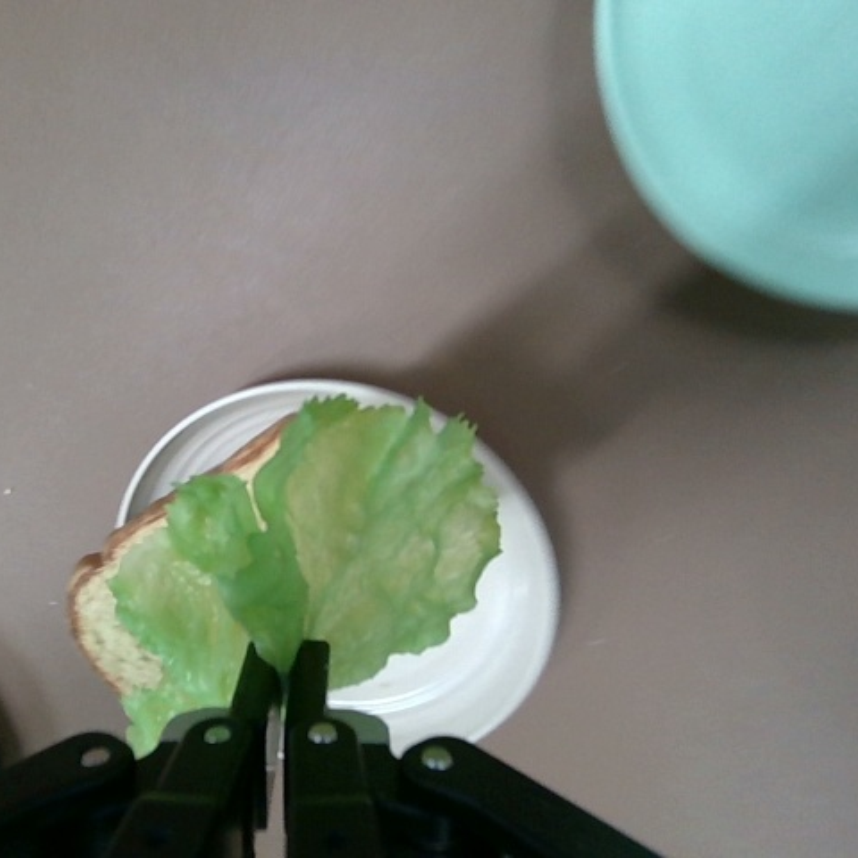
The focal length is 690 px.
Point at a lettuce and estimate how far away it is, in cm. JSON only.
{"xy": [358, 544], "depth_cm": 16.6}
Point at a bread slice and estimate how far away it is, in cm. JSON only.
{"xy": [120, 660], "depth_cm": 31.7}
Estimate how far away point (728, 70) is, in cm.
22.9
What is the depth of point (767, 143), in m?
0.234
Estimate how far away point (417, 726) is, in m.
0.339
